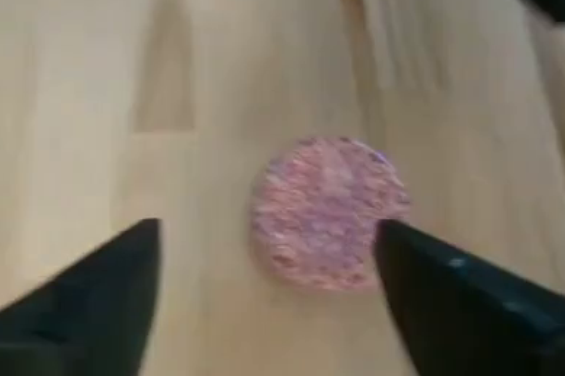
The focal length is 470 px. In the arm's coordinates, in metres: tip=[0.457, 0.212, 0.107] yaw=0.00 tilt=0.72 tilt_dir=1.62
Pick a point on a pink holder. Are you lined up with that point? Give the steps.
Pink holder: pixel (328, 214)
Going straight down, the gripper lands at: (267, 280)
Offset right in the picture ≈ 0.029 m
Offset up in the picture ≈ 0.030 m
Picture right, in the arm's axes = (cos(yaw), sin(yaw)) = (cos(0.00), sin(0.00)) = (1.000, 0.000)
Picture up, in the arm's axes = (-sin(yaw), cos(yaw)) = (0.000, 1.000)
Move = offset right × picture right + offset up × picture up = 0.029 × (1.000, 0.000) + 0.030 × (0.000, 1.000) = (0.029, 0.030) m
Target = tip + move = (0.457, 0.212) + (0.029, 0.030) = (0.486, 0.242) m
Distance to move = √(0.029² + 0.030²) = 0.042 m
Lined up (within 0.02 m)? 0.042 ≥ 0.02, so no
